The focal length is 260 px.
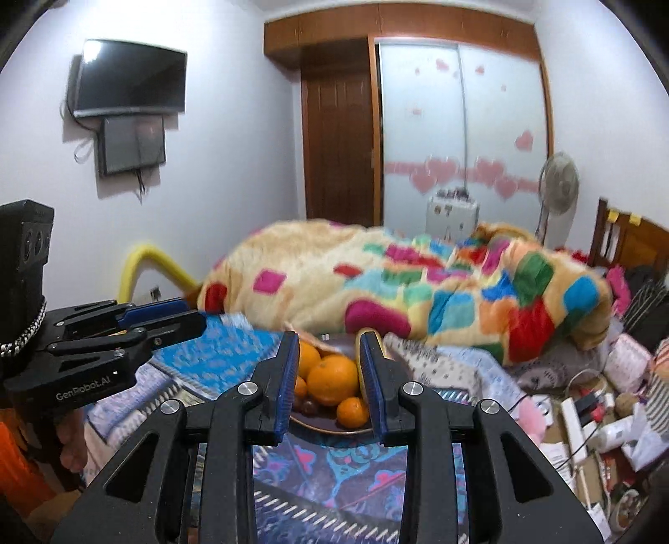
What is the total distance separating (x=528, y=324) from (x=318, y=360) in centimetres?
51.3

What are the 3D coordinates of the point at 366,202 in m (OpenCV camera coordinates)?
(0.424, -0.801, 2.669)

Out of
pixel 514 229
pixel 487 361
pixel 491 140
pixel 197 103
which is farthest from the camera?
pixel 491 140

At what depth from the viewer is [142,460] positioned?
4.1cm

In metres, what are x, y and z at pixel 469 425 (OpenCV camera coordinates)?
(0.044, 0.045, 0.061)

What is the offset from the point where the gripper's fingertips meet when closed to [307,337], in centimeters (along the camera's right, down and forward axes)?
(-3.0, 5.4, 25.6)

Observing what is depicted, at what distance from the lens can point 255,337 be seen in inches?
18.00

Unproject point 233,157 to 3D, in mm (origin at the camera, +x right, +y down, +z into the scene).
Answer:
(-727, -930, 1767)

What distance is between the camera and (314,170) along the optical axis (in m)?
2.75

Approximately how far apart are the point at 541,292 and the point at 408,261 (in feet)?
1.79

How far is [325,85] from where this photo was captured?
2.28 metres

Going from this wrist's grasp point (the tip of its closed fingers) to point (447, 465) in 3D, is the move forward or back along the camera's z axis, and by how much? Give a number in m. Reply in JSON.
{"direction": "back", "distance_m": 0.083}

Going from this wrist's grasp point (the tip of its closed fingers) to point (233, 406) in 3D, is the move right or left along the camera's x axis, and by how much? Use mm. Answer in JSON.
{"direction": "left", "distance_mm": 28}

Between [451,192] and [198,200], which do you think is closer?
[198,200]

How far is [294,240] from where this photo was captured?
0.91 metres

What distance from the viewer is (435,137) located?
1.69 m

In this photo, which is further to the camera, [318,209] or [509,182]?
[318,209]

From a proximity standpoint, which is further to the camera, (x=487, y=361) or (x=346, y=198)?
(x=346, y=198)

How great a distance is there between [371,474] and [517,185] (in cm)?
221.5

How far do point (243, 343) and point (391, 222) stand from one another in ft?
6.22

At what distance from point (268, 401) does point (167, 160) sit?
1.62 m

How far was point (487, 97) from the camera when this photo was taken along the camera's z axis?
136.9 cm

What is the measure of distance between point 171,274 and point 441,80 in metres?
2.41

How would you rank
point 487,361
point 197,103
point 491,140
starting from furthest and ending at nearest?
point 491,140 > point 197,103 > point 487,361

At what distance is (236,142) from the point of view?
176.7 centimetres

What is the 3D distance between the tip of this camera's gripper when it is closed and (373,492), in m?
0.19

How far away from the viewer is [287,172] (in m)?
2.61
